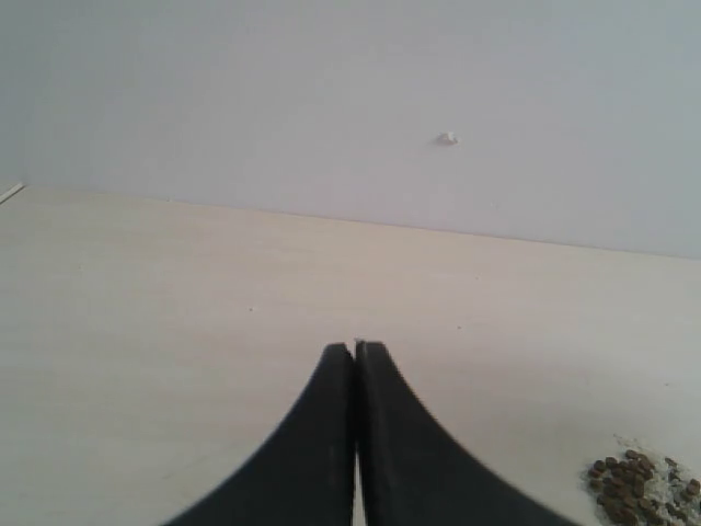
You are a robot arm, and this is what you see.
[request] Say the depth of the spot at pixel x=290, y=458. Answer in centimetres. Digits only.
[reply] 7.4
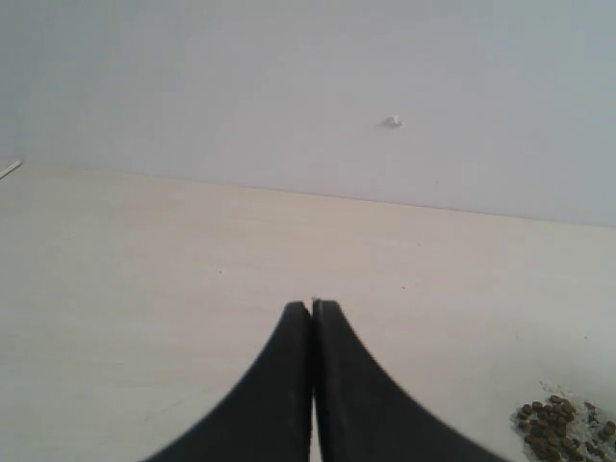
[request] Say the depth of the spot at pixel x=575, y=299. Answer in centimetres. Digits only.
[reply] 55.7
